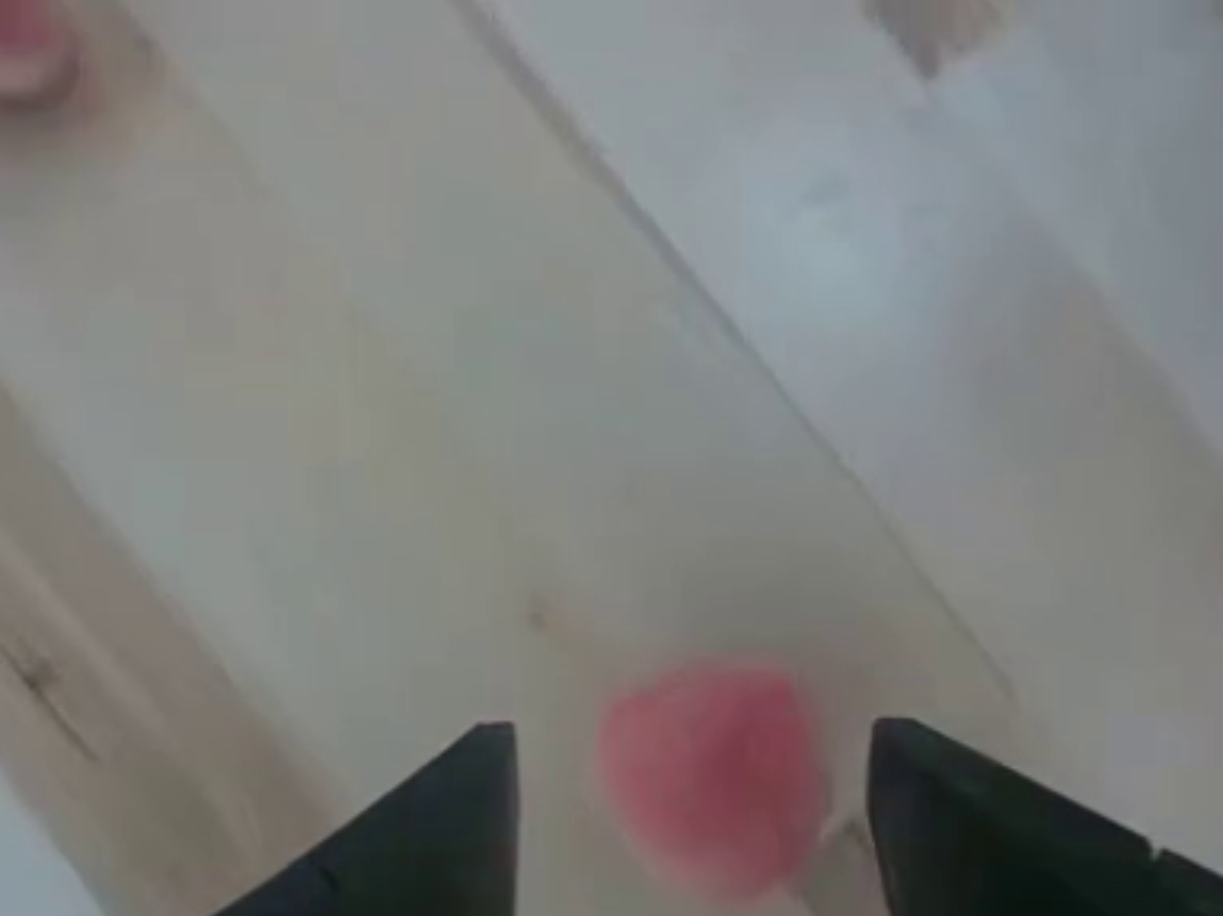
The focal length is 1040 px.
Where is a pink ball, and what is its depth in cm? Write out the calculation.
Position in the image: (710, 764)
Opposite edges: (678, 674), (760, 895)
Size in pixels = √((760 - 678)² + (895 - 674)²) = 236 px
Physical size ≈ 3.3 cm
Depth = focal length · physical size / size in pixels = 1040 · 3.3 / 236 = 14.5 cm
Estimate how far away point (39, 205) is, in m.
0.163
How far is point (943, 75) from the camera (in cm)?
15.1
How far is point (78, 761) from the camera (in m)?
0.165
